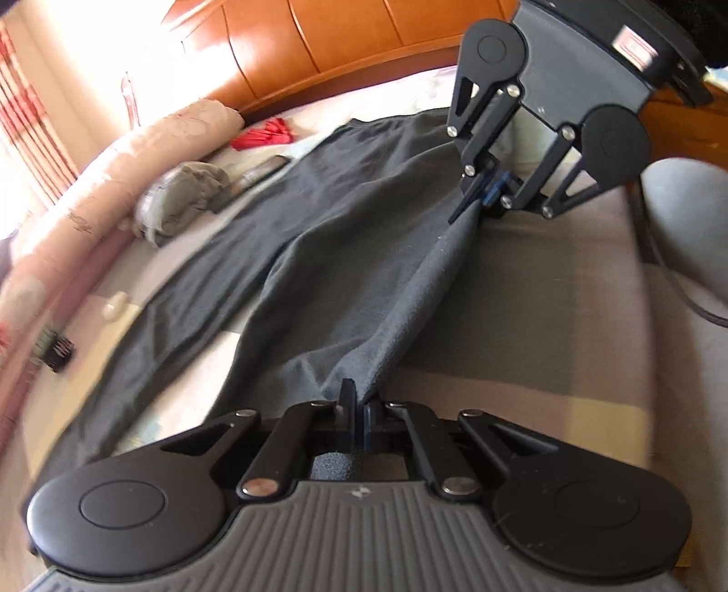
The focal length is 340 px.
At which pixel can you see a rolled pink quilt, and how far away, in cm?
[114, 182], 61.0 cm

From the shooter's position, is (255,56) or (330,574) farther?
(255,56)

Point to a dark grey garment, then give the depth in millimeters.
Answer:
(318,237), 266 millimeters

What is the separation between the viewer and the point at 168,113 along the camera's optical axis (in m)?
0.781

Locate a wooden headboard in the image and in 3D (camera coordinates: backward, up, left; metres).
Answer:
(341, 37), at (-0.661, 0.682, 0.049)

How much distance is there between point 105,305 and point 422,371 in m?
0.606

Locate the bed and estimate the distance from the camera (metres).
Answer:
(545, 318), 0.185 metres

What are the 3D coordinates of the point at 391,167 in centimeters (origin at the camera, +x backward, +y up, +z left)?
(-35.6, 15.5, -3.5)

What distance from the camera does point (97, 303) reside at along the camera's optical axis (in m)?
0.541

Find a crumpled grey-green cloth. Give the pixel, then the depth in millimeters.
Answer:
(182, 200), 520 millimeters

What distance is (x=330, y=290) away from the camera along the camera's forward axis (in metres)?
0.256

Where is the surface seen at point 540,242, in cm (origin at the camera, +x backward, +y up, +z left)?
(-22.3, 4.7, -13.3)

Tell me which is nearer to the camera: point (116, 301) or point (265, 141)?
point (116, 301)

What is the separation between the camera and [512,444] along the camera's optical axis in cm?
8.1

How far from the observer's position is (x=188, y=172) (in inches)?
20.93

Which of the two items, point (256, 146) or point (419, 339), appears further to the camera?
point (256, 146)

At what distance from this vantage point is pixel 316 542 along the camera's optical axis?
4.6 centimetres

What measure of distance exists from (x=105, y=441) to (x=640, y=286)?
482 millimetres

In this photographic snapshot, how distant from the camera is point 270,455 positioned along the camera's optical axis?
0.234ft

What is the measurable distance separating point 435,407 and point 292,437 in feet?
0.370

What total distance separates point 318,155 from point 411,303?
15.69 inches

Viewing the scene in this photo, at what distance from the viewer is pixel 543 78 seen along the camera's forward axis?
0.132 metres
